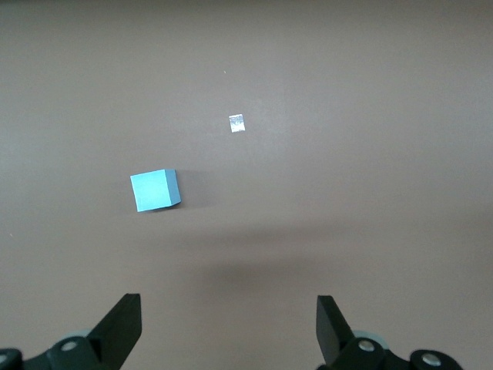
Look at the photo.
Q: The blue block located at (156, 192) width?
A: approx. 0.074 m
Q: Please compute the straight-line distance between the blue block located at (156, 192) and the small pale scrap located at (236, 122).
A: approx. 0.188 m
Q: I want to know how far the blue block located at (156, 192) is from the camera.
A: approx. 0.500 m
